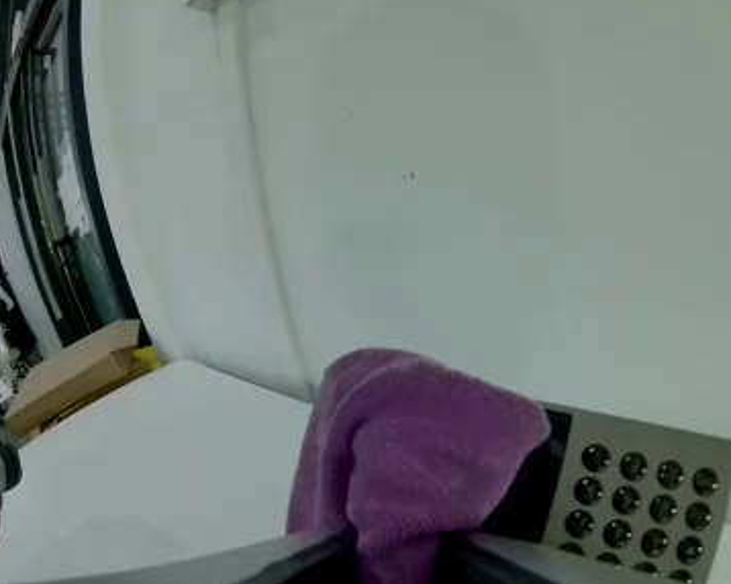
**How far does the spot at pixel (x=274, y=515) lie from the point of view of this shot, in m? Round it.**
approximately 0.18 m

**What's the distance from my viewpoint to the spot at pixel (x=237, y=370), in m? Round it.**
approximately 0.45 m

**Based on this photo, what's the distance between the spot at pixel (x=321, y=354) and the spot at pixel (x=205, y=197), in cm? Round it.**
approximately 25 cm

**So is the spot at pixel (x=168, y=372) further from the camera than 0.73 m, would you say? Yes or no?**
no

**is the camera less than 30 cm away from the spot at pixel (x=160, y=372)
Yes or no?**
no

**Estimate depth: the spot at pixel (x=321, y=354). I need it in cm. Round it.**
approximately 36 cm

